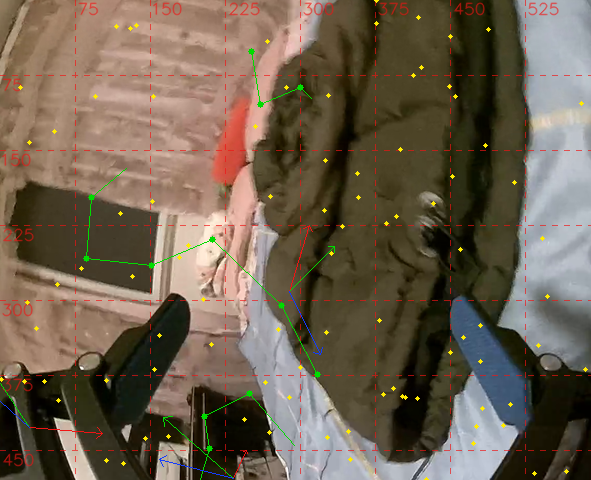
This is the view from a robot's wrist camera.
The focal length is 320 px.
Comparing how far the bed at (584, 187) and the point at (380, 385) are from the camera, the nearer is the bed at (584, 187).
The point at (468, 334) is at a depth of 9.3 cm.
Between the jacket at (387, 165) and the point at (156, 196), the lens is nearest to the jacket at (387, 165).
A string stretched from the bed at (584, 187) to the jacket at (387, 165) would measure 16.4 cm.
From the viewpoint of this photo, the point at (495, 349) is 7.4 cm away.
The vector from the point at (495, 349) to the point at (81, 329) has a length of 203.8 cm.
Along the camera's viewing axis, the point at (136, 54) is 147.6 cm out.
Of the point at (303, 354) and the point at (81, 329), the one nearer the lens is the point at (303, 354).
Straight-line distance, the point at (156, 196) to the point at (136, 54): 86.6 cm.
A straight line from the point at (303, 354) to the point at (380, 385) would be 21.6 cm long.
